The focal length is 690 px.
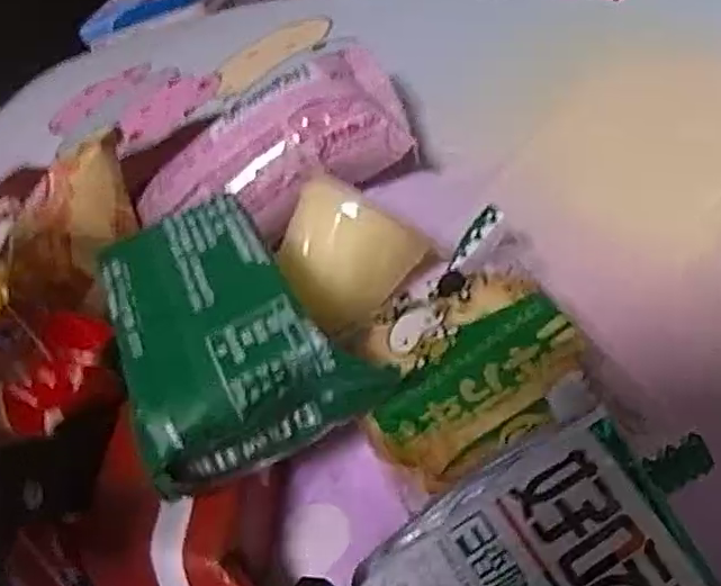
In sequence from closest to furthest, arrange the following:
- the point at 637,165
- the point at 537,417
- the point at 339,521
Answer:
the point at 537,417
the point at 339,521
the point at 637,165

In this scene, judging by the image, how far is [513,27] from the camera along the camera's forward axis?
27.0cm

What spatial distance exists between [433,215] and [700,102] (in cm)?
9.5

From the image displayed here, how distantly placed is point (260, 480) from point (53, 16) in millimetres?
630

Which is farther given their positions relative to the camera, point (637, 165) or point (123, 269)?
point (637, 165)

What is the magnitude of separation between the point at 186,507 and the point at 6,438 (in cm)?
5.2

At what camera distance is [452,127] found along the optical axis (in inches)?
9.18

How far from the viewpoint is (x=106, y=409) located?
0.160m

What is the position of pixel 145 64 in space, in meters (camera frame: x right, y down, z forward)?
(-0.139, -0.140, 0.398)

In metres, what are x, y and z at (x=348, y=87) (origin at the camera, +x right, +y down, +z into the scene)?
(-0.007, -0.066, 0.217)

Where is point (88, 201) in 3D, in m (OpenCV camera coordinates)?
(-0.098, -0.034, 0.231)

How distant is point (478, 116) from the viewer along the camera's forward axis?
0.233 m

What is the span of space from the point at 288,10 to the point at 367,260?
10.18 inches

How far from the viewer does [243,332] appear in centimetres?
13.7

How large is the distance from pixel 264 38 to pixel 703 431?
30.4 centimetres

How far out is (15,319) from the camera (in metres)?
0.176

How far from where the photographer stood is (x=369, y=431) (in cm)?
14.6

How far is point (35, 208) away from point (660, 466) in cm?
21.4

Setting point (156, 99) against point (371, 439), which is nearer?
point (371, 439)

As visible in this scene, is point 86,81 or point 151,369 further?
point 86,81

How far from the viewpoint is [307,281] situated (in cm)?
17.8

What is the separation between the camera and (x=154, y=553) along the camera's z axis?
134mm

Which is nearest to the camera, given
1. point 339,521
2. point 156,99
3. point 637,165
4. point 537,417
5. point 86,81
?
point 537,417
